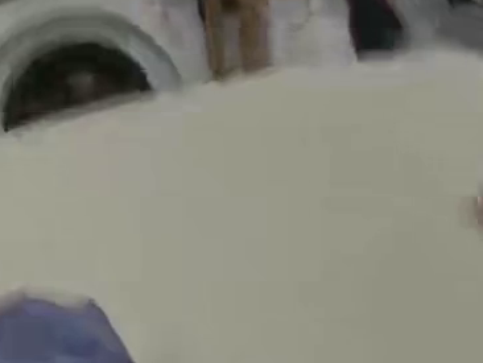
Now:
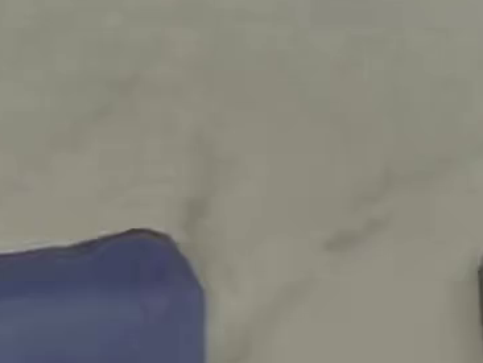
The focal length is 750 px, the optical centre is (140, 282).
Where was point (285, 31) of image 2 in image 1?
[234, 314]
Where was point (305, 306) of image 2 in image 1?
out of view
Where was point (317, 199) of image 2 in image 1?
out of view
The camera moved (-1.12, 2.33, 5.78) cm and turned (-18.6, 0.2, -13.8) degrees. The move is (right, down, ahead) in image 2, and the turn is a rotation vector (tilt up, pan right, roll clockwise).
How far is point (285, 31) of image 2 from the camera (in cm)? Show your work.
Match in image 1: (234, 314)
Lens distortion: too large to triangulate
Estimated depth ~ 39.7 cm
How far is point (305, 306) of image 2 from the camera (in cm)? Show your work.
Match in image 1: out of view, so can't triangulate
Estimated depth ~ 23.9 cm
